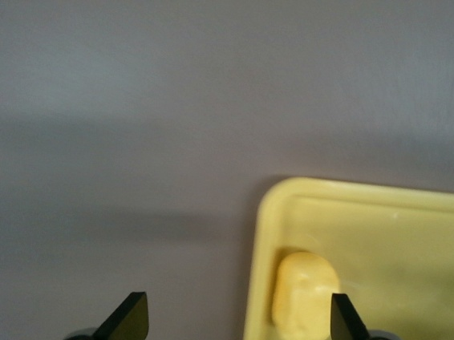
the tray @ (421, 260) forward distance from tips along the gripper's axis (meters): 0.13
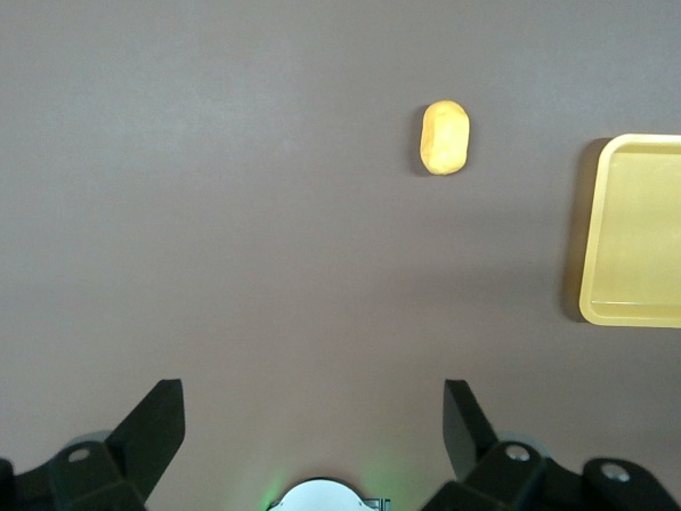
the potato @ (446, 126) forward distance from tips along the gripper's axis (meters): 0.37
